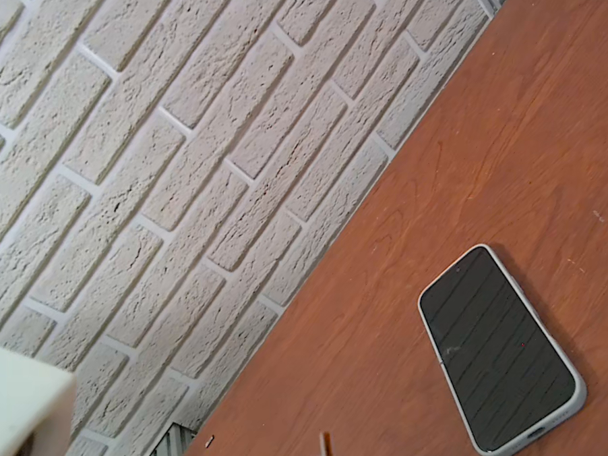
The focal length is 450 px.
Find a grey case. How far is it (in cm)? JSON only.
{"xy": [499, 351], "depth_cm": 30.6}
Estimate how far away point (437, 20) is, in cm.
61.9
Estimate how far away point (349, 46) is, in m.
0.583
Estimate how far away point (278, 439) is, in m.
0.454
